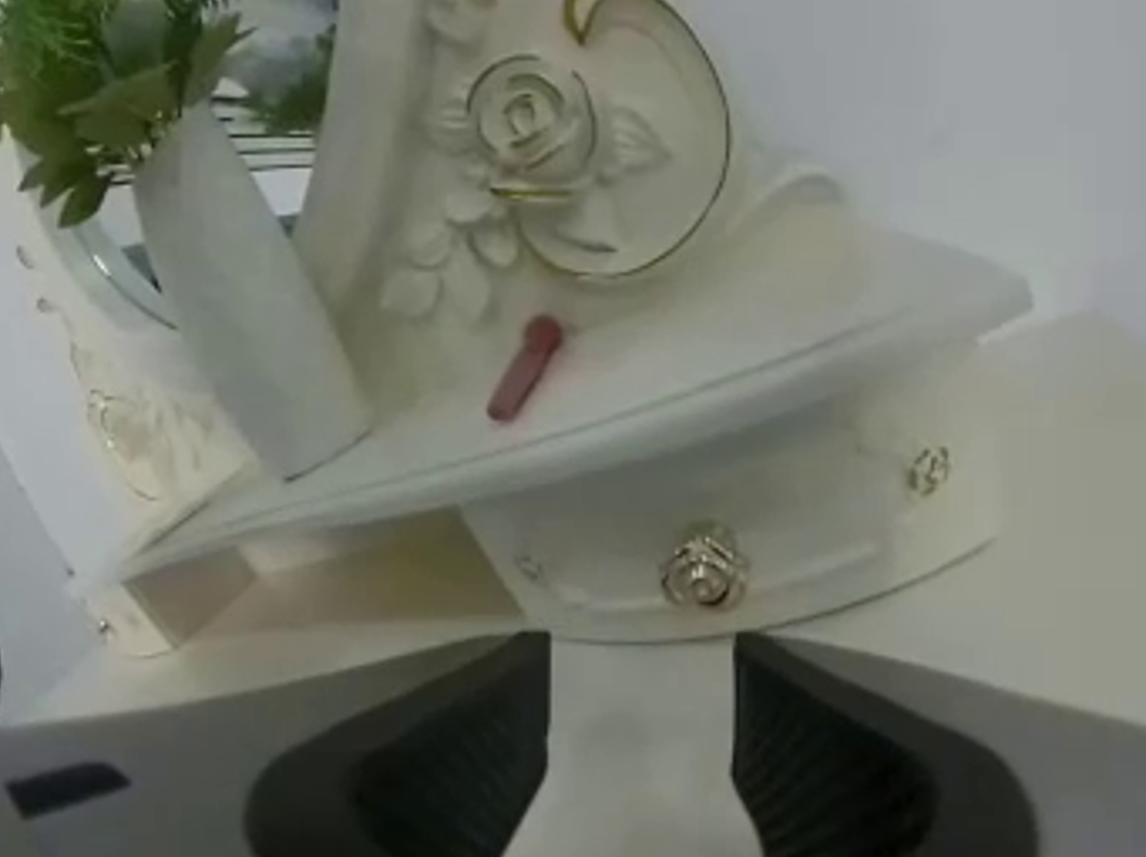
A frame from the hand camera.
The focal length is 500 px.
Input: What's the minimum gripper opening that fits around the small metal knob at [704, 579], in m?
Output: It's about 0.024 meters across.
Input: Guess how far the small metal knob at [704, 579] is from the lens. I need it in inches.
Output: I'd estimate 5.5 inches.
